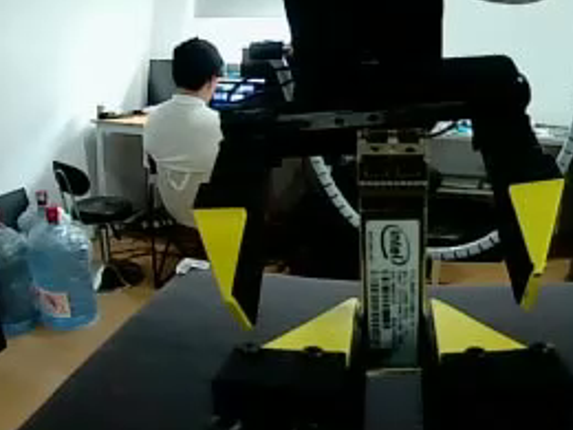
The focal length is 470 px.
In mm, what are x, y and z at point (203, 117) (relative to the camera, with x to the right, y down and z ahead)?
(-370, -409, 1985)

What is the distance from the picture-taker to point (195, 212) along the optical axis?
6.28 inches

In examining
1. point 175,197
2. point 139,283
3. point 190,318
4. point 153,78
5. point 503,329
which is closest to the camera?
point 503,329

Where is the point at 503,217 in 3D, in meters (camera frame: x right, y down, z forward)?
(0.072, 0.002, 0.143)

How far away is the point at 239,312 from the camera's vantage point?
0.144 m

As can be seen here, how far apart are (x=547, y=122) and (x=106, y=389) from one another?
2.860 meters

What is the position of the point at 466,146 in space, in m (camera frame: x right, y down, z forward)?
(1.054, -0.391, 2.565)

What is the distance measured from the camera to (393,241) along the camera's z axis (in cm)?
11.5

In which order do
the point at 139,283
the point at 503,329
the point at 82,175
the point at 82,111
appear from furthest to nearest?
the point at 82,111 > the point at 139,283 > the point at 82,175 > the point at 503,329

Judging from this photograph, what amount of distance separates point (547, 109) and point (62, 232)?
273.4 centimetres

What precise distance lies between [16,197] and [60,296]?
0.685m

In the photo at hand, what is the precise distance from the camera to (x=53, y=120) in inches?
91.60

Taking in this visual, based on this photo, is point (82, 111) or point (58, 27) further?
point (82, 111)

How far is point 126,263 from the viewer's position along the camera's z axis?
2.454 m

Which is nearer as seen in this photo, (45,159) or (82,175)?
(82,175)

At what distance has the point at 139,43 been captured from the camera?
298.2cm

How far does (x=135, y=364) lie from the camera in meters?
0.415

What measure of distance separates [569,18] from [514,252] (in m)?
3.018

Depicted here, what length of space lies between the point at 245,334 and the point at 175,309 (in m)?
0.096

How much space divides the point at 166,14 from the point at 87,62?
830mm

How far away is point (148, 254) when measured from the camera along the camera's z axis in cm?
261.3

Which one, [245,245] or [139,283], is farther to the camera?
[139,283]

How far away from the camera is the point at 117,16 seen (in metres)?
2.683
